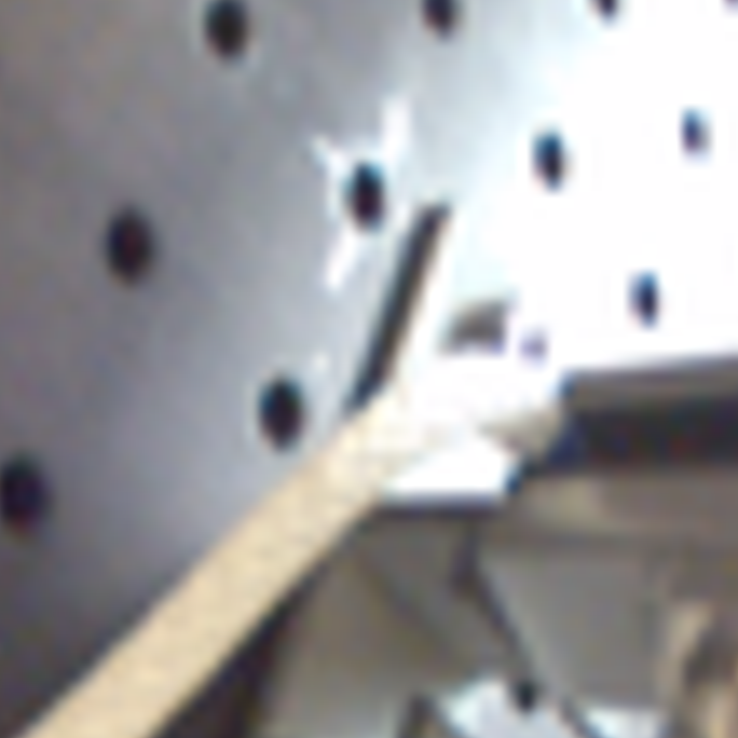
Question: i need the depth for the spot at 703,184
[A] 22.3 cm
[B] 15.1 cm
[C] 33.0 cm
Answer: [A]

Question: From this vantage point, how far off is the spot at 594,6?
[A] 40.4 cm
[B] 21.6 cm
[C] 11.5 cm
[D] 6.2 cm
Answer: [B]

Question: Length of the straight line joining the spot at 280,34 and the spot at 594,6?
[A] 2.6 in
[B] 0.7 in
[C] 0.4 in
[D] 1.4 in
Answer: [A]

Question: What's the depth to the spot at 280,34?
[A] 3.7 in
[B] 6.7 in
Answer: [B]

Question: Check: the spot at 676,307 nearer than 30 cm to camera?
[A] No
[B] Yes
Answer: [B]

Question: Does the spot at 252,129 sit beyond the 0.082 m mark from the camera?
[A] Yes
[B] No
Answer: [A]

